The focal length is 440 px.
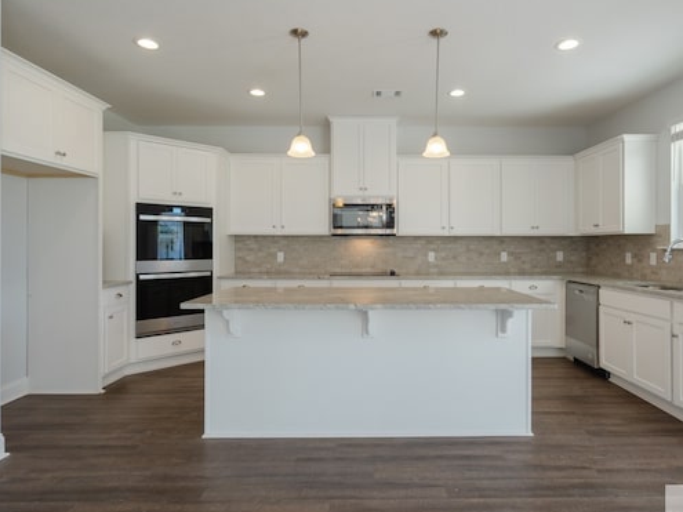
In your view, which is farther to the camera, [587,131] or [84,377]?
[587,131]

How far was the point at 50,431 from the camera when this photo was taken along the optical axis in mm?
3109

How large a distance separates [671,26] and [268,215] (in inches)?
160

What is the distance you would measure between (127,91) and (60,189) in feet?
3.85

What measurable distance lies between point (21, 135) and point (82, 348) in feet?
5.89

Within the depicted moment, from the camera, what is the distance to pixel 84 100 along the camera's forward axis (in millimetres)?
3637

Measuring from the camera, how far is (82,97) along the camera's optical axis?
142 inches

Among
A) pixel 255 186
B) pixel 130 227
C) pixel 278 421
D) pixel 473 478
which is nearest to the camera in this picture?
pixel 473 478

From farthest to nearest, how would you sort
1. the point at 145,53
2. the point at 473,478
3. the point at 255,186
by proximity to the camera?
1. the point at 255,186
2. the point at 145,53
3. the point at 473,478

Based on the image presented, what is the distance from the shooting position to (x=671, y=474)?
226 centimetres

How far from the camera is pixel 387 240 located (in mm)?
5384

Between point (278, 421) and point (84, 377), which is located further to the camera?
point (84, 377)

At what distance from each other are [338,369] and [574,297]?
2.90m

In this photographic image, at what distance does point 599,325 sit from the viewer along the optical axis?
3.94 meters

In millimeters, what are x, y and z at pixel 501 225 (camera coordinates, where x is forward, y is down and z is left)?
(5049, -360, -1915)

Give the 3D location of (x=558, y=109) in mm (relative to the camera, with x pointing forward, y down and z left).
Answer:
(4574, -1595, -2372)

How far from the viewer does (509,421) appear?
2.79 meters

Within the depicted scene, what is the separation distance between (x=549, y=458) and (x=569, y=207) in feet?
11.1

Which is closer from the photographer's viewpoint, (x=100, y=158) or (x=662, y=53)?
(x=662, y=53)

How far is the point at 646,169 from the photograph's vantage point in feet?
13.0

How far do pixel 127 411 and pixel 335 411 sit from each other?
5.51ft

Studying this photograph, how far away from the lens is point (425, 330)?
2832 millimetres

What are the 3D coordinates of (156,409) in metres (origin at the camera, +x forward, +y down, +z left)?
(3.47, 1.18, 1.40)
